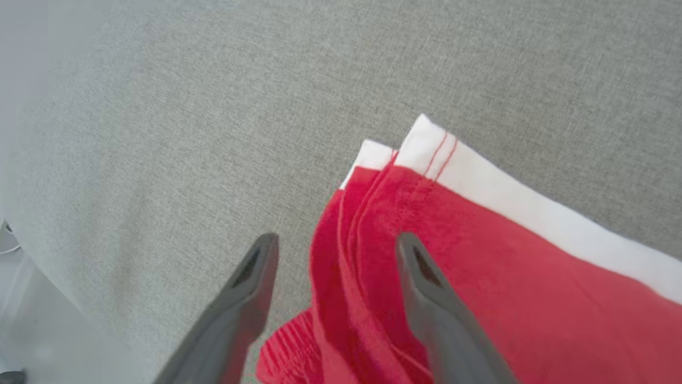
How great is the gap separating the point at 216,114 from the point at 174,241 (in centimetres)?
8.8

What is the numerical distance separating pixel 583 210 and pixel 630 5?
0.096 m

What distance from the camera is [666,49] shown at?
0.134 metres

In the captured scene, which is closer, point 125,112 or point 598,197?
point 598,197

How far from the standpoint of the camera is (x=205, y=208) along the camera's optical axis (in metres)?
0.209

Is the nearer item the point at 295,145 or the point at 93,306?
the point at 295,145

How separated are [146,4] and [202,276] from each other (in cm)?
22.1

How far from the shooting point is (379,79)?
0.176m

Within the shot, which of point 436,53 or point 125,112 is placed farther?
point 125,112

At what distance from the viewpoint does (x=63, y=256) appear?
0.275 m

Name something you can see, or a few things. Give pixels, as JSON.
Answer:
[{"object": "garment", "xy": [521, 288]}]

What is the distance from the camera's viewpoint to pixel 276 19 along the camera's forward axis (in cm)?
20.9

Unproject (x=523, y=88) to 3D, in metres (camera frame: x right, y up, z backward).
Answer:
(0.084, 0.047, -0.150)

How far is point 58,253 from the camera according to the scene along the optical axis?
278mm

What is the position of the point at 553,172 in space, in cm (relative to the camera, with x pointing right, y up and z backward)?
(9.2, 0.9, -14.0)

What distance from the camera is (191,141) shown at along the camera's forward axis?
22.0 cm

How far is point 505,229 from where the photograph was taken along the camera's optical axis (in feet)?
0.477

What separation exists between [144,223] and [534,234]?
0.241 m
